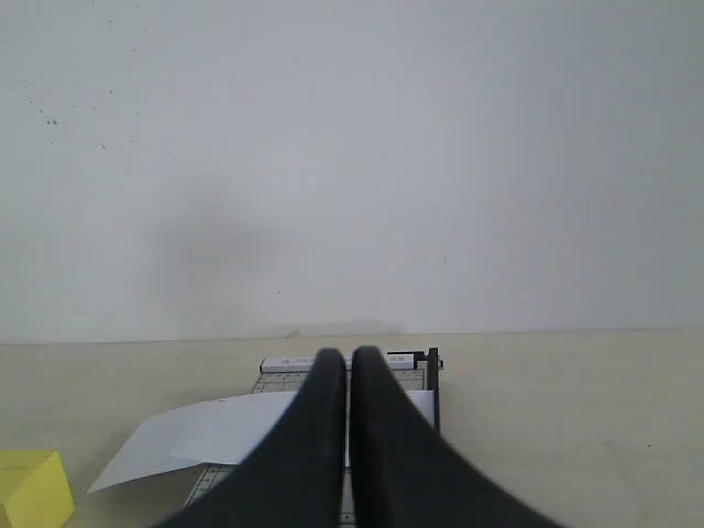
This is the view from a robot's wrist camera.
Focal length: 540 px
gripper approach distance the paper at (199, 435)	28.9 cm
sideways and up-down fingertip shift to the cube at (33, 488)	23.9 cm to the left, 25.1 cm down
the paper at (199, 435) lateral side vs the fingertips	left
the cube at (33, 488) forward offset from the fingertips along the gripper's axis	22.6 cm
